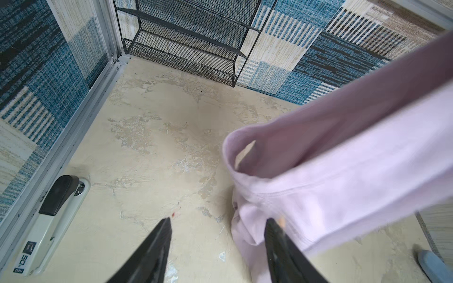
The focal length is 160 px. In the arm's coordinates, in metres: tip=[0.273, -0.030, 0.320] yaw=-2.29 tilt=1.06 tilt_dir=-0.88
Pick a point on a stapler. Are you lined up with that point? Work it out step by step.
Stapler: at (56, 221)
Going straight down, the gripper lands at: (178, 242)
Error right in the image ≈ -0.220 m
Error up in the image ≈ 0.029 m
Image right, in the arm's axes = (cos(yaw), sin(yaw)) = (cos(-2.29), sin(-2.29)) = (-0.659, -0.752)
Image up, in the arm's axes = (-sin(yaw), cos(yaw)) = (0.752, -0.659)
Move = error right · image right + error up · image up = -0.220 · (-0.659, -0.752) + 0.029 · (0.752, -0.659) = (0.167, 0.146) m
New position = tip + move = (0.273, -0.030) + (0.167, 0.146) = (0.440, 0.116) m
Distance to move = √(0.167² + 0.146²) = 0.222 m
Lined up (within 0.02 m)? 0.222 ≥ 0.02, so no
